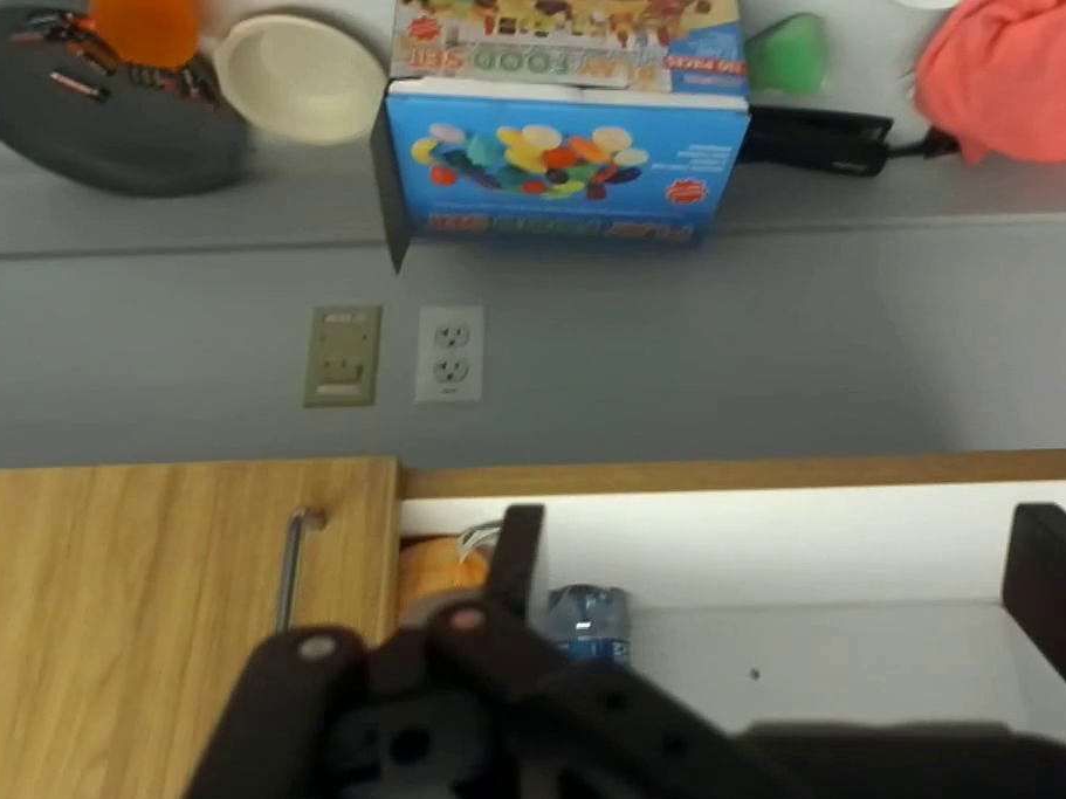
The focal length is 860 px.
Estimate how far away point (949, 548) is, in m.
0.532
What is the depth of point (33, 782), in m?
0.375
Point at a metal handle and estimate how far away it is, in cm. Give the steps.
Position in the image: (305, 518)
Edges: (276, 612), (311, 508)
Size in the image = √((311 - 276)² + (612 - 508)²) = 110 px
Actual size ≈ 5.1 cm
Depth = focal length · actual size / size in the image = 860 · 5.1 / 110 = 39.9 cm
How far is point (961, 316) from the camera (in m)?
0.868
